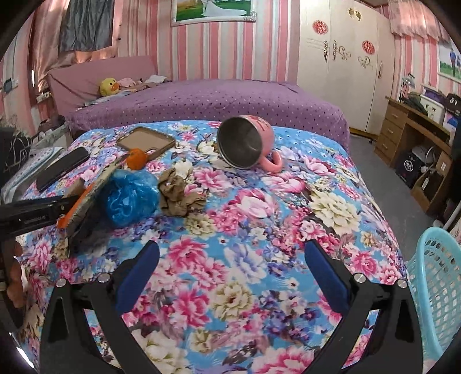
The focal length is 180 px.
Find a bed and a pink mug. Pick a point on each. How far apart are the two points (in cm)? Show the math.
Bed: at (259, 98), depth ≈ 84.4 cm
Pink mug: at (248, 144), depth ≈ 26.2 cm
Difference across the image ≈ 43.1 cm
Depth difference = 84.4 − 26.2 = 58.2 cm
Distance = √(difference across the image² + depth difference²) = √(43.1² + 58.2²) = 72.4 cm
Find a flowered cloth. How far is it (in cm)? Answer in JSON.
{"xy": [236, 236], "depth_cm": 16.7}
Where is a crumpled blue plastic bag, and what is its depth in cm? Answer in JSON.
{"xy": [130, 198], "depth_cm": 14.4}
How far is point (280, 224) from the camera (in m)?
0.18
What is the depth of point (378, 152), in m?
1.55
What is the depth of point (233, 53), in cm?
210.5
